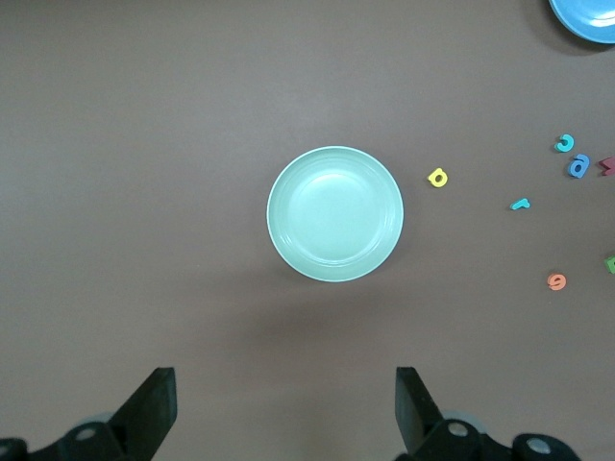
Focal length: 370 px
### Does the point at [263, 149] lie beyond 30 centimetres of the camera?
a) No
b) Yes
b)

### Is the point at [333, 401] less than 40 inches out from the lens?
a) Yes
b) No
a)

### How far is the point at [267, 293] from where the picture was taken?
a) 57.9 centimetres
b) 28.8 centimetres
a)

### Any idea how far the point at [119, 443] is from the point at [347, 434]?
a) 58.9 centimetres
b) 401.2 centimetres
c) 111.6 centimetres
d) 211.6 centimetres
a)

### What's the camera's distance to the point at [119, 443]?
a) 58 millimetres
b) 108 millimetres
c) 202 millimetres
b)

